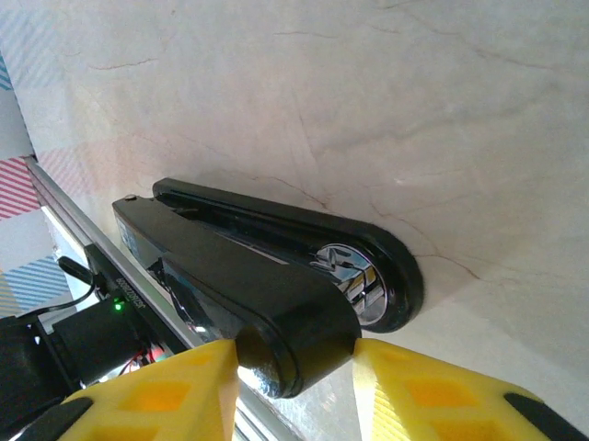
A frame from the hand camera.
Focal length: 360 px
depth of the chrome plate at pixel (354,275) It's about 11.0 centimeters away.
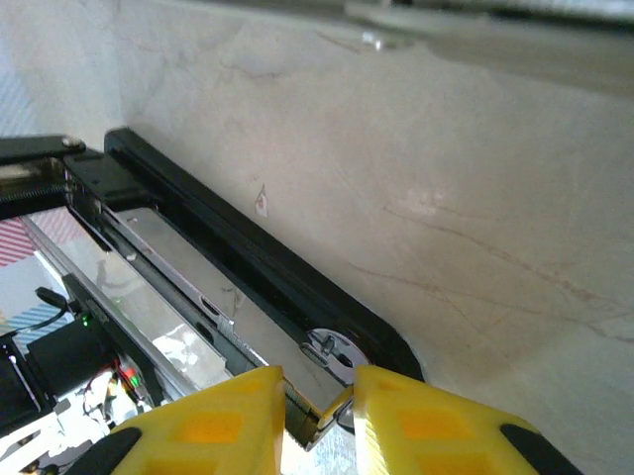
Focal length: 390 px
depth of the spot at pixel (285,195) It's about 10.5 centimeters away.
